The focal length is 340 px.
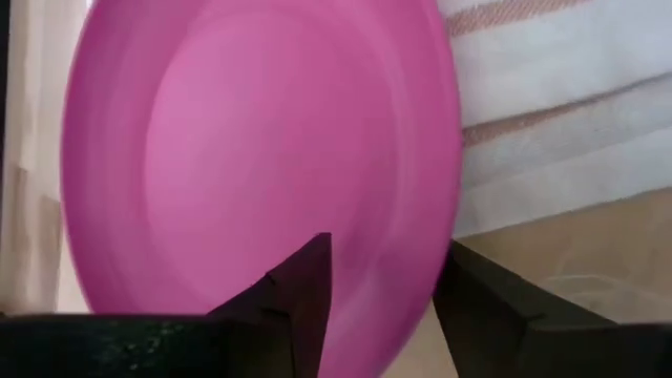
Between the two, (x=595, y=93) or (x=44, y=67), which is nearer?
(x=595, y=93)

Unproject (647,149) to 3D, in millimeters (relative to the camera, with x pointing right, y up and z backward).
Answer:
(86, 12, -93)

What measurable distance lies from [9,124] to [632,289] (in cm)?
39.0

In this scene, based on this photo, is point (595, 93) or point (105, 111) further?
point (105, 111)

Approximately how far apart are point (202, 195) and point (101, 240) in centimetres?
6.0

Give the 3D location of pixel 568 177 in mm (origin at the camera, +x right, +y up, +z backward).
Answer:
(70, 4, -102)

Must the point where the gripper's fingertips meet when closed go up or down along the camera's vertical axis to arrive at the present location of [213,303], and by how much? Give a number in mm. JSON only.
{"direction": "down", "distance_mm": 33}

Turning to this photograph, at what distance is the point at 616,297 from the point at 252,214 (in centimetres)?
13.2

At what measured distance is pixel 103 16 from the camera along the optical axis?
0.160 m

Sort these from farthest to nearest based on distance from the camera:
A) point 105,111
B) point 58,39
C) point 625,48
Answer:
point 58,39
point 105,111
point 625,48

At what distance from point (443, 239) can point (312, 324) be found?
0.132ft

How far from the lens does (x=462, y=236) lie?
0.390ft

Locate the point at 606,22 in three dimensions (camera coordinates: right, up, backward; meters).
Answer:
(0.076, 0.048, -0.095)

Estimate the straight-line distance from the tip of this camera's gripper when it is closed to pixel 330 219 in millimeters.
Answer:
28

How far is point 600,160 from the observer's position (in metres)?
0.098

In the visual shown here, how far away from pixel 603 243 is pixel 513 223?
0.025 m

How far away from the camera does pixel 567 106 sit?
10.0cm

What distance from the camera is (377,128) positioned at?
0.392 feet

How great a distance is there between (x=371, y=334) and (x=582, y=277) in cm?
6.8

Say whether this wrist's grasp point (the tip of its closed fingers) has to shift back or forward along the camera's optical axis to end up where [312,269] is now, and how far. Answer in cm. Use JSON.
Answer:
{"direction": "back", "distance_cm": 3.1}

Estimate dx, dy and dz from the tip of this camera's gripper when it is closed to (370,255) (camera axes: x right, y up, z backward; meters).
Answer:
(0.001, -0.003, -0.012)

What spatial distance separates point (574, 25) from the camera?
3.88 inches

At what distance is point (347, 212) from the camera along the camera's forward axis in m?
0.129

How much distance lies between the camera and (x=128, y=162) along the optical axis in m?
0.178

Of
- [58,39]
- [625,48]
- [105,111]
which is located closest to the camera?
[625,48]

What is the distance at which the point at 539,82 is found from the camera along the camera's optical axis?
103mm
